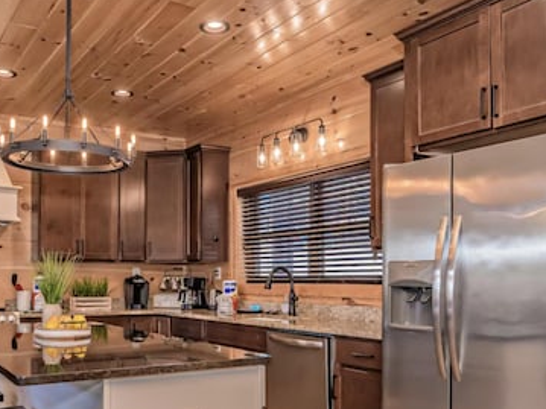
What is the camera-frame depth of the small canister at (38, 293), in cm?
514.8
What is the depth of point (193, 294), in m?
5.750
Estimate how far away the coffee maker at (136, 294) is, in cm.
571.5
